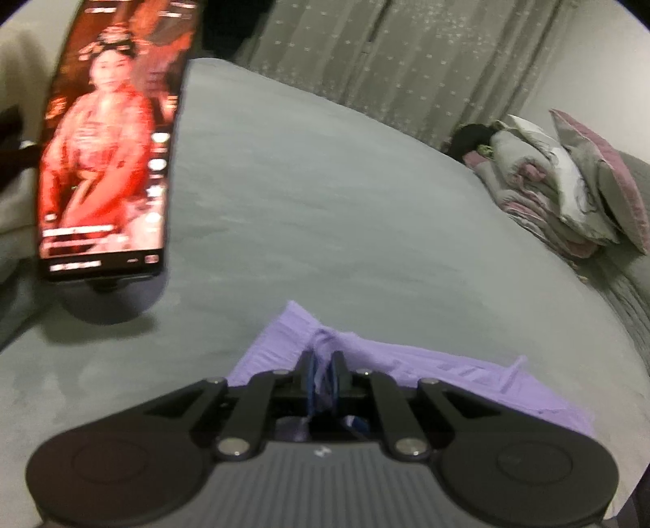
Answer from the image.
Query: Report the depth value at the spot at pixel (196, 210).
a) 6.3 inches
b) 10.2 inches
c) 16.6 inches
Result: b
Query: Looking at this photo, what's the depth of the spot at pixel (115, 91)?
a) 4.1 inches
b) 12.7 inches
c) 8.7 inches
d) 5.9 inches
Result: a
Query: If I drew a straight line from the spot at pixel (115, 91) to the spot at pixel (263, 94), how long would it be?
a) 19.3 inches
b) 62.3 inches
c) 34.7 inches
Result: c
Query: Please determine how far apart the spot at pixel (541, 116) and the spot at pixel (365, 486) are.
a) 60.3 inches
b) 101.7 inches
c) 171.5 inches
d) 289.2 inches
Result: b
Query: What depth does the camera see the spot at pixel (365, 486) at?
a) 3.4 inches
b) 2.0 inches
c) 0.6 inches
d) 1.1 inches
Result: b
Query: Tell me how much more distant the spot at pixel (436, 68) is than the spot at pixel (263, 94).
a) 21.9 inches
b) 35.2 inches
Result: b
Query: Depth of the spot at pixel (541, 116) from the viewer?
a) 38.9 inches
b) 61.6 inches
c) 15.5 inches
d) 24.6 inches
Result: b
